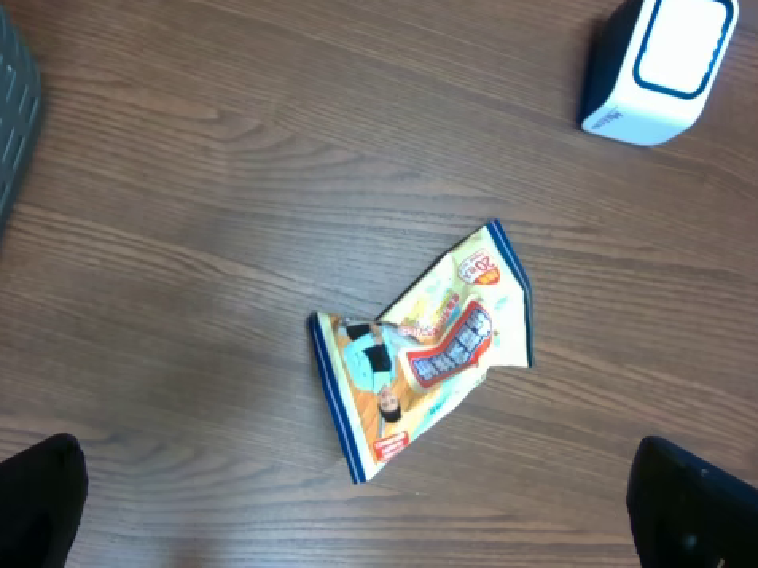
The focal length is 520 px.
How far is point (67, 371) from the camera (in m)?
0.417
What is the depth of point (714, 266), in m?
0.524
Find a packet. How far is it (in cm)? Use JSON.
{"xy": [405, 361], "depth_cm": 42.2}
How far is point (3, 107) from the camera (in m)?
0.345
